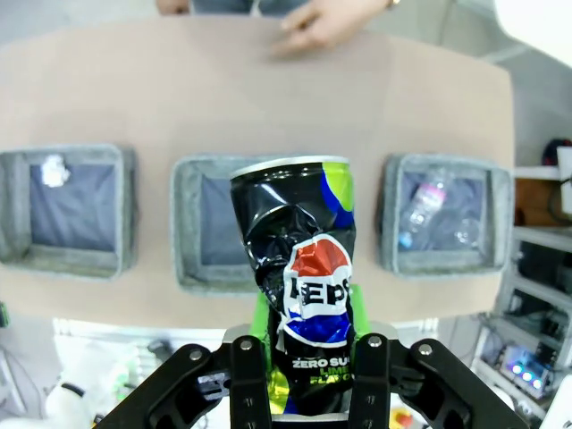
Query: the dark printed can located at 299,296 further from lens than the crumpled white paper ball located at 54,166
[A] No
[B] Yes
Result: [A] No
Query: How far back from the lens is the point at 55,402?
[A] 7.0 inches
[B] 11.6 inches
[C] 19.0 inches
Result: [C] 19.0 inches
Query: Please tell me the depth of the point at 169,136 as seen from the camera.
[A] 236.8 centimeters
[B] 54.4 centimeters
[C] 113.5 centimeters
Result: [B] 54.4 centimeters
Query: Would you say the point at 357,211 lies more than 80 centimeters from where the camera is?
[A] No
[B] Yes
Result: [A] No
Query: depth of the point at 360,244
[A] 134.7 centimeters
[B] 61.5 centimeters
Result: [B] 61.5 centimeters
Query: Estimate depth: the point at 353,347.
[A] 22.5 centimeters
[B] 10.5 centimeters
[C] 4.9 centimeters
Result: [B] 10.5 centimeters
